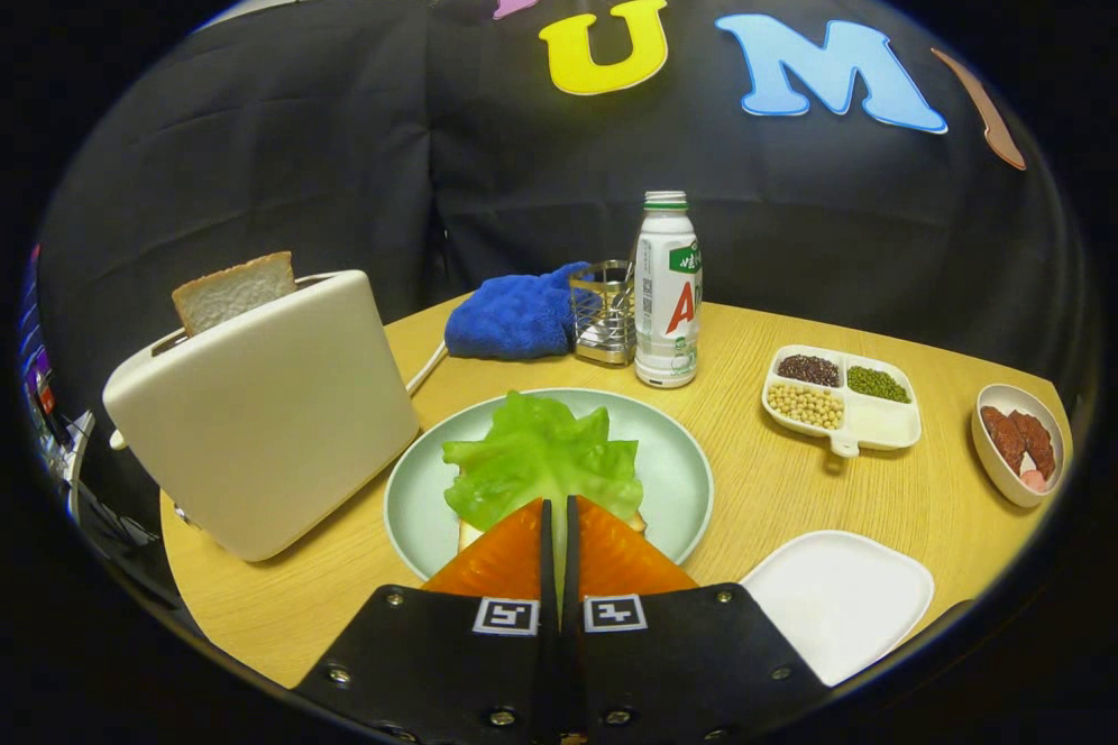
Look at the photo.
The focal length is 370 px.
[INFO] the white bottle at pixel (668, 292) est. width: 0.063 metres.
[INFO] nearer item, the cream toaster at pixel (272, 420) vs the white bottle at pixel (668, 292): The cream toaster.
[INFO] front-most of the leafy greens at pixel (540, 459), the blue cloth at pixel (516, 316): The leafy greens.
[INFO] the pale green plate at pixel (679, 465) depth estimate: 0.223 metres.
